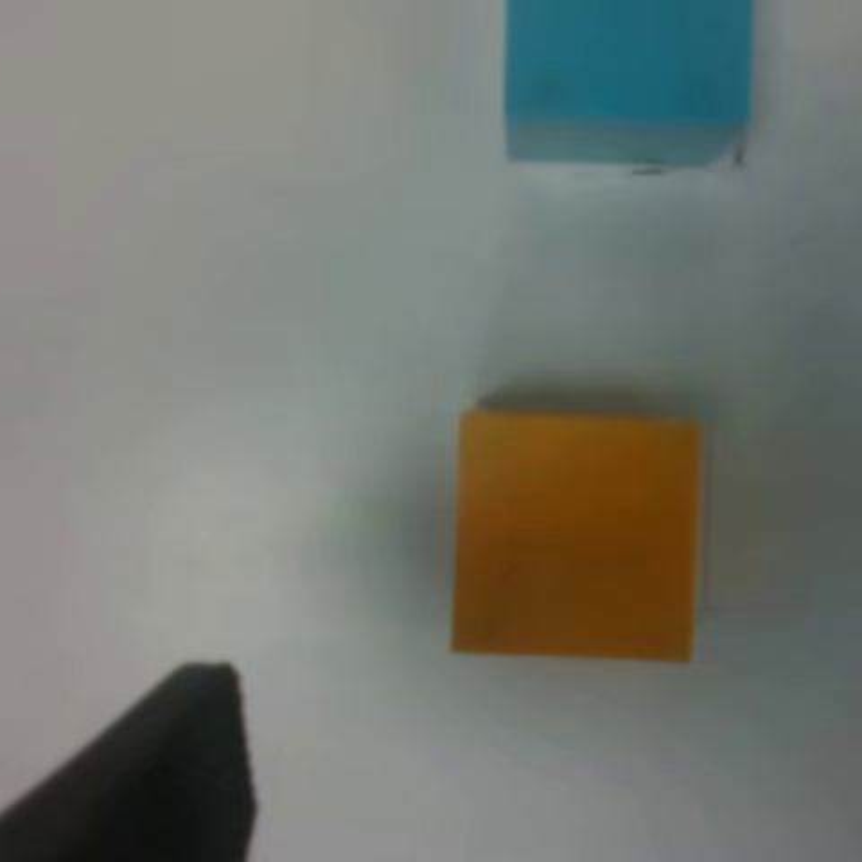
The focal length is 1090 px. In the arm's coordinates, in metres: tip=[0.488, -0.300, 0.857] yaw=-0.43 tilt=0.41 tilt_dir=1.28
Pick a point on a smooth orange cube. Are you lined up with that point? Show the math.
Smooth orange cube: at (579, 507)
Spot straight below the gripper: (544, 611)
Error right in the image ≈ 0.005 m
Error up in the image ≈ 0.018 m
Image right, in the arm's axes = (cos(yaw), sin(yaw)) = (cos(-0.43), sin(-0.43)) = (0.909, -0.417)
Image up, in the arm's axes = (-sin(yaw), cos(yaw)) = (0.417, 0.909)
Move = error right × image right + error up × image up = 0.005 × (0.909, -0.417) + 0.018 × (0.417, 0.909) = (0.012, 0.014) m
New position = tip + move = (0.488, -0.300) + (0.012, 0.014) = (0.500, -0.286) m
Distance to move = √(0.012² + 0.014²) = 0.018 m
Lined up (within 0.02 m)? 0.018 < 0.02, so yes
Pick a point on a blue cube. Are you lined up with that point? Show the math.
Blue cube: at (638, 81)
Spot straight below the gripper: (544, 611)
Error right in the image ≈ 0.015 m
Error up in the image ≈ 0.088 m
Image right, in the arm's axes = (cos(yaw), sin(yaw)) = (cos(-0.43), sin(-0.43)) = (0.909, -0.417)
Image up, in the arm's axes = (-sin(yaw), cos(yaw)) = (0.417, 0.909)
Move = error right × image right + error up × image up = 0.015 × (0.909, -0.417) + 0.088 × (0.417, 0.909) = (0.050, 0.074) m
New position = tip + move = (0.488, -0.300) + (0.050, 0.074) = (0.538, -0.226) m
Distance to move = √(0.050² + 0.074²) = 0.089 m
Lined up (within 0.02 m)? 0.089 ≥ 0.02, so no
